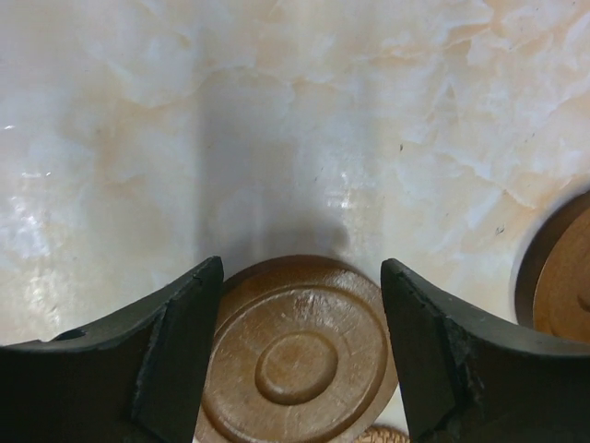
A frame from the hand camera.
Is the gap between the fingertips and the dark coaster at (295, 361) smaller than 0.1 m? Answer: yes
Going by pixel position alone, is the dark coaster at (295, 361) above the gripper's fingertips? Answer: no
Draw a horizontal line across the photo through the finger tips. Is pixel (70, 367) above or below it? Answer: below
